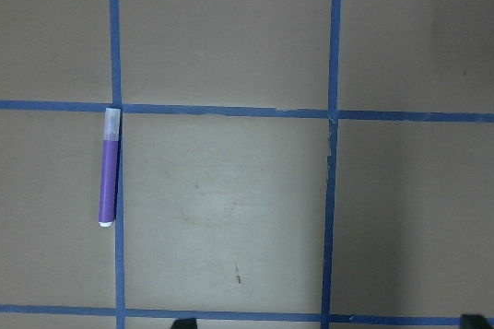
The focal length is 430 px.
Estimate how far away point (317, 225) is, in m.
0.493
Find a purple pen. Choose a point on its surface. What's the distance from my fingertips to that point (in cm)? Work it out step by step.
Where the fingertips would meet: at (326, 325), depth: about 16.0 cm
Purple pen: at (107, 216), depth: about 48.1 cm
Forward = object depth - fingertip depth = 48.1 - 16.0 = 32.1 cm
Right of the fingertips: about -22.1 cm
Down from the fingertips: about -0.8 cm
Distance = sqrt(forward^2 + right^2 + down^2) = sqrt(32.1^2 + (-22.1)^2 + (-0.8)^2) = 39.0 cm
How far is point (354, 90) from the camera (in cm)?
47.4
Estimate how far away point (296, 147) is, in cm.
48.2
